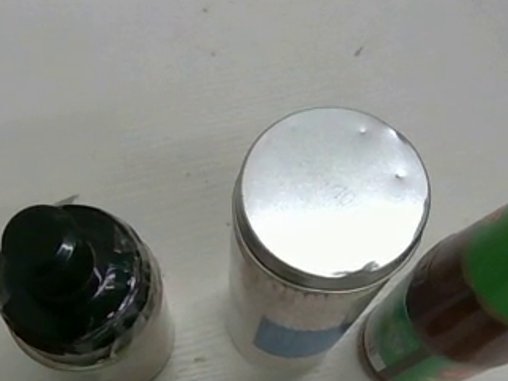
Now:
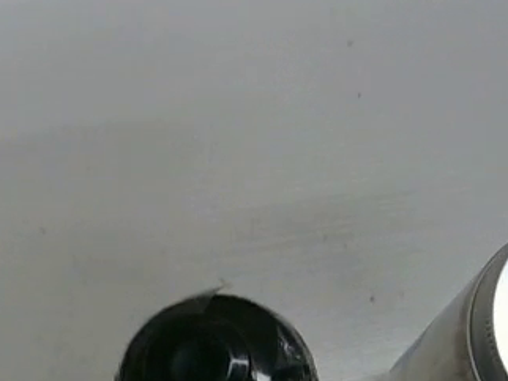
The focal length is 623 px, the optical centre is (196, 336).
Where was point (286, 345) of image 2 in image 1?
[123, 239]
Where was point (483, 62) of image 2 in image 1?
[315, 23]
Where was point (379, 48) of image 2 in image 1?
[229, 14]
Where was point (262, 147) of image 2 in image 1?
[133, 103]
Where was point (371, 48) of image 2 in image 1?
[222, 14]
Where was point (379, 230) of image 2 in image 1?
[232, 167]
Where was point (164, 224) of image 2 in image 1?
[52, 172]
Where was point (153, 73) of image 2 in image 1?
[36, 42]
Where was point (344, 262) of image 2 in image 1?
[204, 195]
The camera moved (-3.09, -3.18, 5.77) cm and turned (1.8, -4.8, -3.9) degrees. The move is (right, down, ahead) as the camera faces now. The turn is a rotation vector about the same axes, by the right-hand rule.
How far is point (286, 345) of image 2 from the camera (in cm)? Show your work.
Match in image 1: (123, 239)
Lens distortion: small
Without the rotation = (123, 239) rotated by (-1.8, 4.8, 3.9) degrees = (182, 257)
Shift in x = 182 - 286 = -104 px
Pixels from centre = 182 - 196 = -14 px
Depth = (focal length * move right - pixels from centre * move ahead) / shift = (623 * (-3.09) - (-14) * 5.77) / (-104) = (-1925.07 - (-80.78)) / (-104) = -1844.29 / (-104) = 17.7 cm
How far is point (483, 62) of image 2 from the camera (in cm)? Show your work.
Match in image 1: (315, 23)
Lens distortion: small
Without the rotation = (315, 23) rotated by (-1.8, 4.8, 3.9) degrees = (389, 51)
Shift in x = 389 - 483 = -94 px
Pixels from centre = 389 - 196 = 193 px
Depth = (focal length * move right - pixels from centre * move ahead) / shift = (623 * (-3.09) - 193 * 5.77) / (-94) = (-1925.07 - 1113.61) / (-94) = -3038.68 / (-94) = 32.3 cm
